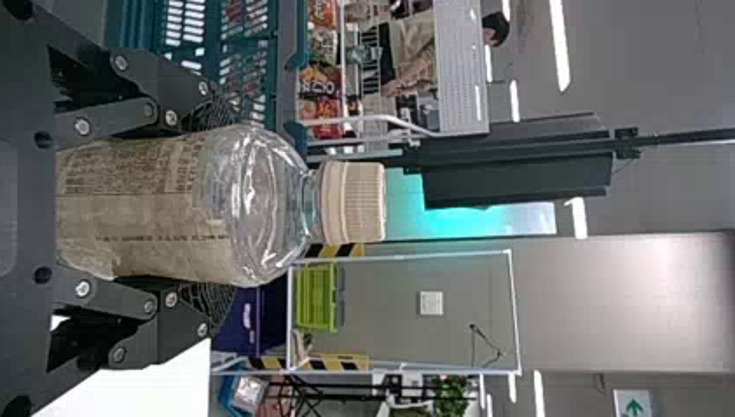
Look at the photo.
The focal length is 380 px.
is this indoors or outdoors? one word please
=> indoors
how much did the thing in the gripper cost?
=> i can't tell its price from the photo.
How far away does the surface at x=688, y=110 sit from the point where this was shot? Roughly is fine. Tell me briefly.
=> Around 7 feet.
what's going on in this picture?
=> a black gripper is holding a clear plastic bottle with a pale cap and a printed label, with baskets, shelves of packaged goods and a person in the background of an indoor space.
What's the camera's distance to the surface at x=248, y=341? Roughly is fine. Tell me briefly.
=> It's roughly 6 feet from the lens.
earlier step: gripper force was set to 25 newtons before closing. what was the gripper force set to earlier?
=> it was set to 25 newtons.
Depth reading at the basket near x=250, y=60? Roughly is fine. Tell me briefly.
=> 2 feet from the camera.
